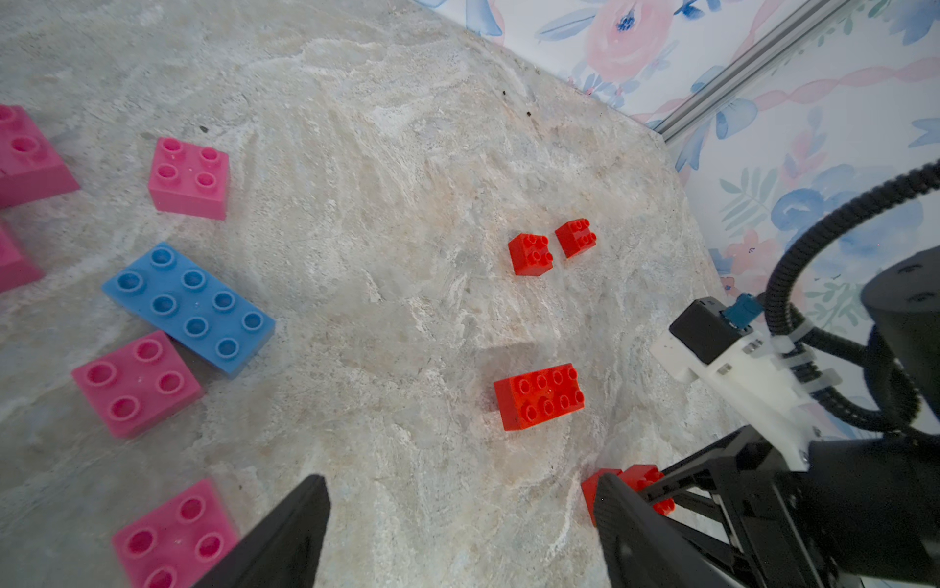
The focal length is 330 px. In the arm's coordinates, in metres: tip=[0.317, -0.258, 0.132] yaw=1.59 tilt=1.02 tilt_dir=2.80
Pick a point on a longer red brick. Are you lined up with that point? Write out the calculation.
Longer red brick: at (540, 397)
Spot straight below the gripper: (359, 477)
Offset right in the picture ~ 0.108 m
Offset up in the picture ~ 0.046 m
Picture right, in the arm's axes = (cos(yaw), sin(yaw)) = (cos(1.59), sin(1.59)) = (-0.019, 1.000)
Picture up, in the arm's axes = (-sin(yaw), cos(yaw)) = (-1.000, -0.019)
Move = offset right * picture right + offset up * picture up = 0.108 * (-0.019, 1.000) + 0.046 * (-1.000, -0.019) = (-0.048, 0.107) m
Goal = tip + move = (0.317, -0.258) + (-0.048, 0.107) = (0.269, -0.151) m
Length of the move = sqrt((-0.048)**2 + 0.107**2) = 0.117 m
Lined up (within 0.02 m)? 0.117 >= 0.02, so no
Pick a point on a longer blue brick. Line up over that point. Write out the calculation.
Longer blue brick: at (189, 308)
Spot straight below the gripper: (359, 477)
Offset right in the picture ~ -0.096 m
Offset up in the picture ~ 0.070 m
Picture right, in the arm's axes = (cos(yaw), sin(yaw)) = (cos(1.59), sin(1.59)) = (-0.019, 1.000)
Picture up, in the arm's axes = (-sin(yaw), cos(yaw)) = (-1.000, -0.019)
Move = offset right * picture right + offset up * picture up = -0.096 * (-0.019, 1.000) + 0.070 * (-1.000, -0.019) = (-0.068, -0.097) m
Goal = tip + move = (0.317, -0.258) + (-0.068, -0.097) = (0.249, -0.355) m
Length of the move = sqrt((-0.068)**2 + (-0.097)**2) = 0.118 m
Already lined up (within 0.02 m)? 0.118 >= 0.02, so no
